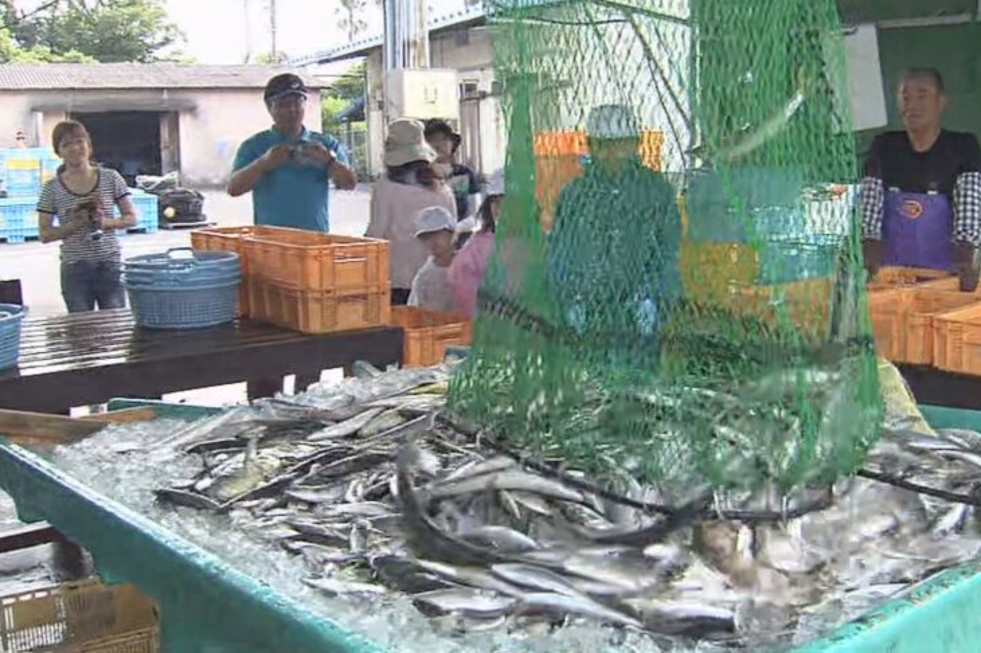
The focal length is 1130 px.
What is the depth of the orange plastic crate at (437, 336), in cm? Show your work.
Endpoints: (393, 323), (473, 323)
Real size: about 37.5 cm
Size in the image = 473 - 393 = 80 px
Distance from the camera = focal length * real size / size in the image = 1130 * 37.5 / 80 = 529.7 cm
